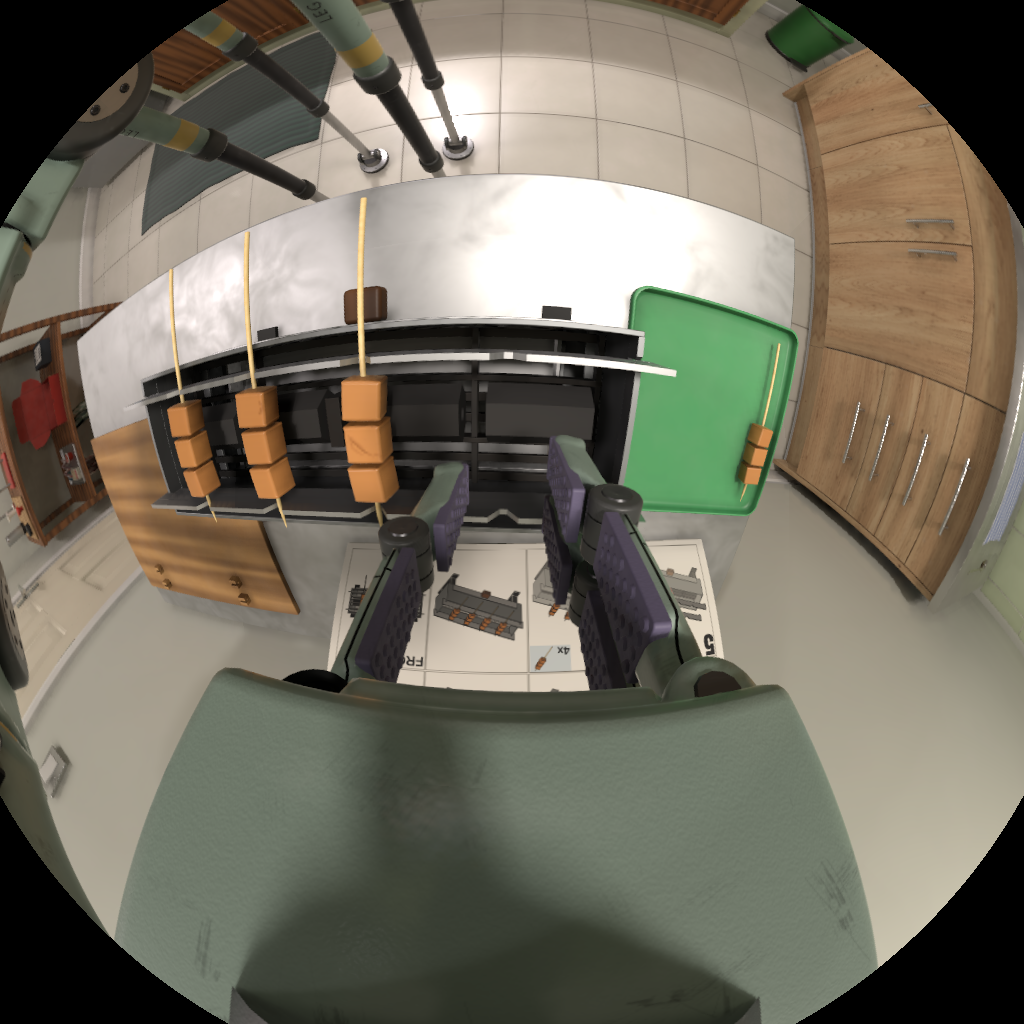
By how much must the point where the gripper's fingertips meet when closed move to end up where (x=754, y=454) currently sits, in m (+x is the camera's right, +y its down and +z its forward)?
(0.255, -0.058, 0.175)

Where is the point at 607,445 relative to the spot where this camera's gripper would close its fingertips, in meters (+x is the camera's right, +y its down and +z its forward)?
(0.061, -0.038, 0.079)

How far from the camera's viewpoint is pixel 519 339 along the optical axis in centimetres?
23.3

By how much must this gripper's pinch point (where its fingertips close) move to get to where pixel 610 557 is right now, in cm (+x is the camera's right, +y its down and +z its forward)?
(2.4, 1.3, -5.4)

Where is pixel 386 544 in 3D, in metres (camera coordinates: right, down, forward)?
(-0.034, 0.009, 0.091)

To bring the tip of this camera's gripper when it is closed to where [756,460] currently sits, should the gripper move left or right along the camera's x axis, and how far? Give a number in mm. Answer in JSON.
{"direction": "right", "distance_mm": 260}

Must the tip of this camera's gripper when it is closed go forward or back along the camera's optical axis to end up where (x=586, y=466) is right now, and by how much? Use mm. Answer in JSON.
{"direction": "back", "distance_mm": 23}

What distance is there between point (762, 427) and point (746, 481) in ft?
0.203

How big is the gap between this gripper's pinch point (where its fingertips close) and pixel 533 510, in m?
0.059

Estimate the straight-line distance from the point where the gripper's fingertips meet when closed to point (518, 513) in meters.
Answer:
0.055

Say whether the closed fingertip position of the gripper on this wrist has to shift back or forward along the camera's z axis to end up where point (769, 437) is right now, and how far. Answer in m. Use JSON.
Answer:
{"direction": "forward", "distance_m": 0.165}

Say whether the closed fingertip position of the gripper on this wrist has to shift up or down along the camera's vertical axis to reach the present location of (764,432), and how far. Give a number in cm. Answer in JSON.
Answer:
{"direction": "up", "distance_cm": 7.9}

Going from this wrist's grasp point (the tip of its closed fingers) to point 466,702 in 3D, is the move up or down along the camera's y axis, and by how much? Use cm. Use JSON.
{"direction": "down", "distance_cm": 2.7}

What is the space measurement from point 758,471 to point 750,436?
39 mm

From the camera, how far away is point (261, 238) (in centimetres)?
21.3

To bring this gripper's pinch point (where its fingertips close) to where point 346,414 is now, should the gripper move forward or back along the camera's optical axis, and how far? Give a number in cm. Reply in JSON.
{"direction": "forward", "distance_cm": 1.9}

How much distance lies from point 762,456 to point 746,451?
19 mm

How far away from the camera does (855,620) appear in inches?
19.16

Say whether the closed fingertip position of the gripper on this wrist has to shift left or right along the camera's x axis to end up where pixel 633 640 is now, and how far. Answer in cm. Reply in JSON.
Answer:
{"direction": "right", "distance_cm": 2.4}

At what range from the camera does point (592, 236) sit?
0.233m
